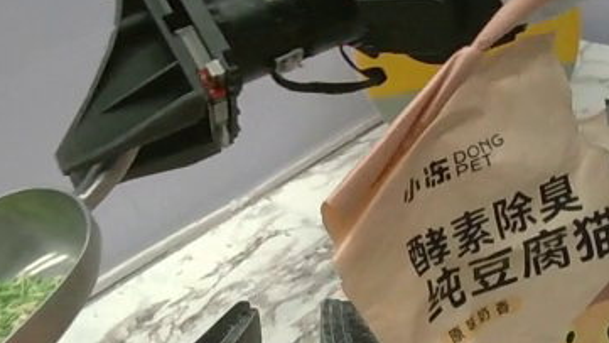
**Question:** Want the tan pouch farther from the image centre? Push it from which side, left or right?
**Answer:** Left.

**Question:** In photo terms, if a rope tied to the tan pouch is pulled rightwards, does the tan pouch move away from the centre or toward the centre?
**Answer:** Away from the centre.

